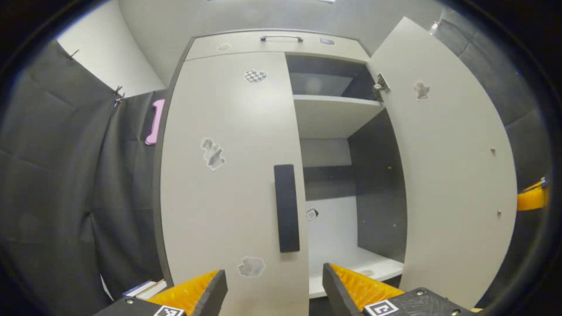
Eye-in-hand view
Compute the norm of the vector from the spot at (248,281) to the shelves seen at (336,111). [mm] ~491 millimetres
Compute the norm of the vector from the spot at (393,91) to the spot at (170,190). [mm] ~549 millimetres
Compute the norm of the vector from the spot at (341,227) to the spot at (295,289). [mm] ~406 millimetres
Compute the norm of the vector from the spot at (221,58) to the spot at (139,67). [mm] ~2113 millimetres
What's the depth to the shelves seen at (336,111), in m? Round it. ~0.47 metres
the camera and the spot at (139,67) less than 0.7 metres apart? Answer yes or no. No
